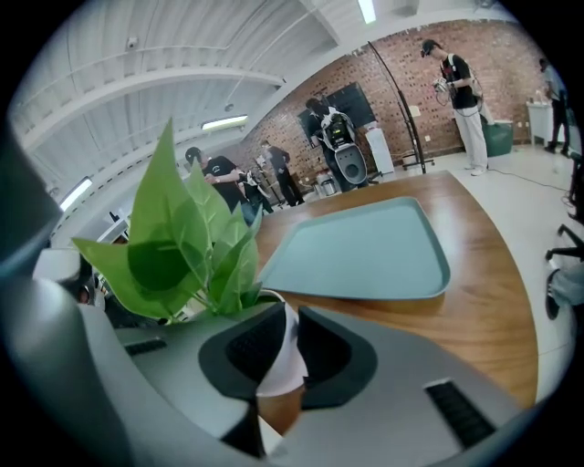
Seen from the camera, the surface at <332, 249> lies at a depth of 0.28 m.
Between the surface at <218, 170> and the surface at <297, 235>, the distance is 1.40 m.
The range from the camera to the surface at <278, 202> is 4.55 m.
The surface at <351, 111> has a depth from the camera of 1.64 m.
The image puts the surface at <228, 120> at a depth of 2.32 m.
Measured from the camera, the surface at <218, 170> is 1.32 m away.
